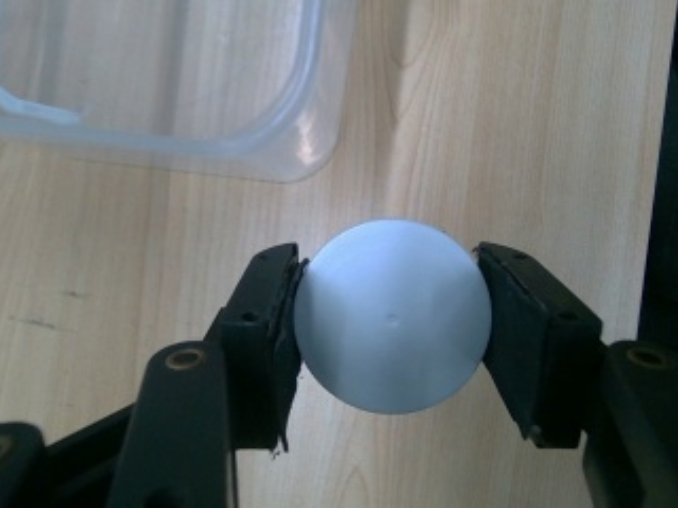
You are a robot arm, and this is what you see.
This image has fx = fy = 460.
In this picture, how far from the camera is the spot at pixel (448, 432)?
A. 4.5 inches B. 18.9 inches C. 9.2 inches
C
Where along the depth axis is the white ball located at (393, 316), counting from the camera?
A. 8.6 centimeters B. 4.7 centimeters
A
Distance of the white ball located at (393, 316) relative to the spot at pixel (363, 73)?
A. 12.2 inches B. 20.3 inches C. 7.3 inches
C
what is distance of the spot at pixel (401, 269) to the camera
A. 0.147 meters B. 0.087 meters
B
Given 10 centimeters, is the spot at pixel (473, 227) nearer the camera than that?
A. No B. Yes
A
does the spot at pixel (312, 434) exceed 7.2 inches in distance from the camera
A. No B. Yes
B
